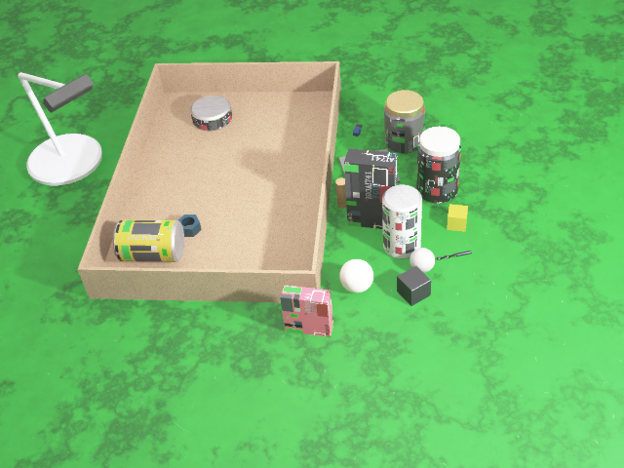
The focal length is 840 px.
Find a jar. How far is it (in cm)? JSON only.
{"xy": [404, 121], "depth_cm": 161.1}
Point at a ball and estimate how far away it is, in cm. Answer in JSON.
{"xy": [422, 259], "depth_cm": 142.2}
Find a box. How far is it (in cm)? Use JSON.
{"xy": [307, 310], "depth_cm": 133.1}
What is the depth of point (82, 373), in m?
1.354
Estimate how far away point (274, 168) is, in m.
1.668
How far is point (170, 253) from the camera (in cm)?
146.3
